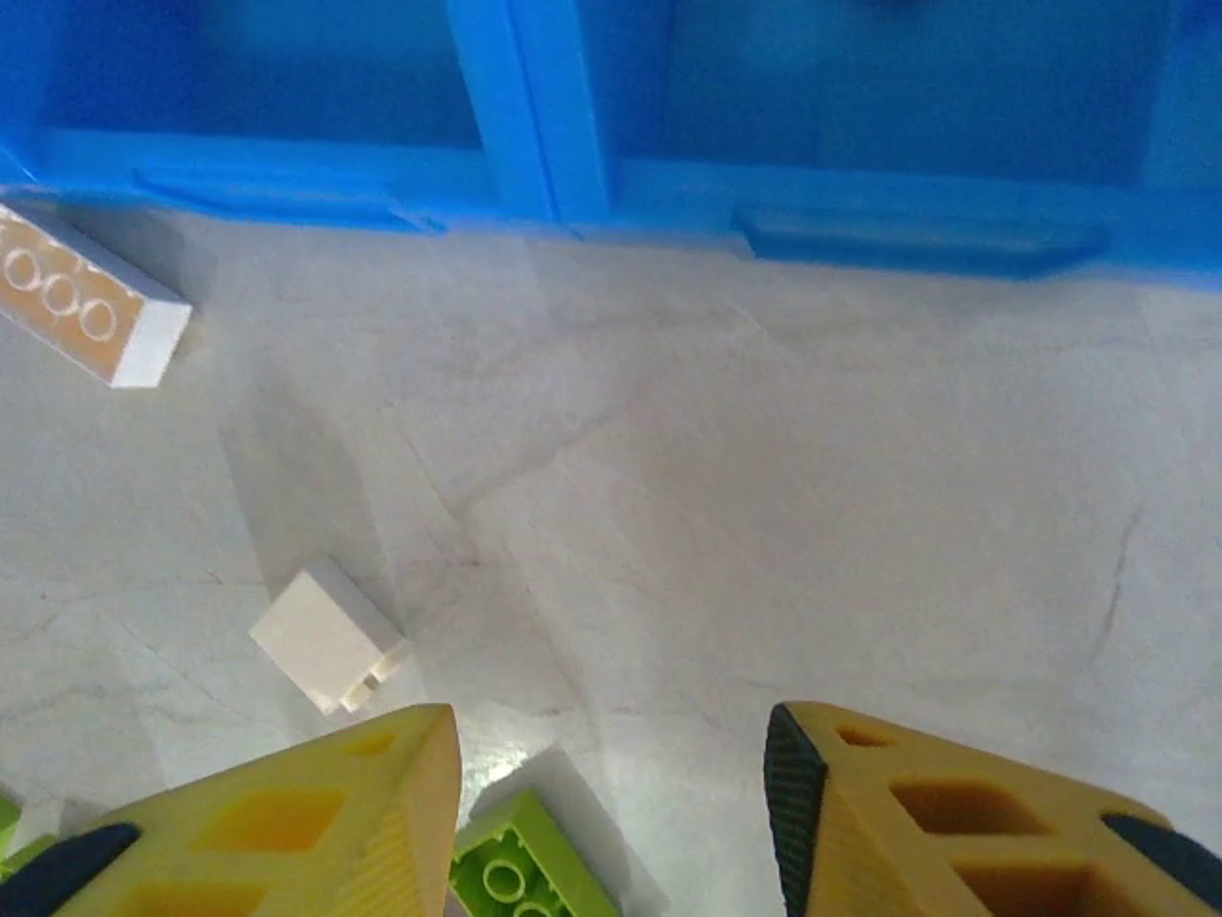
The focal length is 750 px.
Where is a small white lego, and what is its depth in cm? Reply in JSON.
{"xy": [329, 637], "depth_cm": 23.8}
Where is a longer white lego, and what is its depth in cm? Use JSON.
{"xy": [88, 297], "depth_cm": 23.5}
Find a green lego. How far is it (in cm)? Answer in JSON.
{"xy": [527, 870], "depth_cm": 22.9}
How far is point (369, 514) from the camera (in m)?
0.248
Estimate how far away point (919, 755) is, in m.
0.074
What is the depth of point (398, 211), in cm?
18.0
